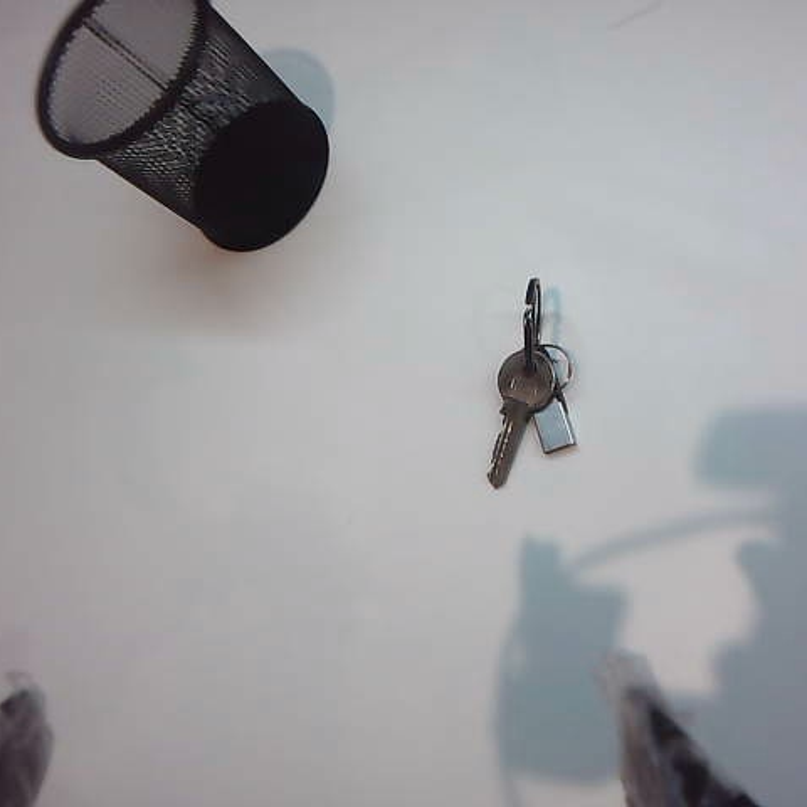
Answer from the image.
Operator check: the small dark-ringed grey metal keys at pixel (528, 390) left or right of TCP?
Answer: right
In the direction the gripper is pointing, how far off is the small dark-ringed grey metal keys at pixel (528, 390), in centimeters? No need to be exact.
Answer: 19
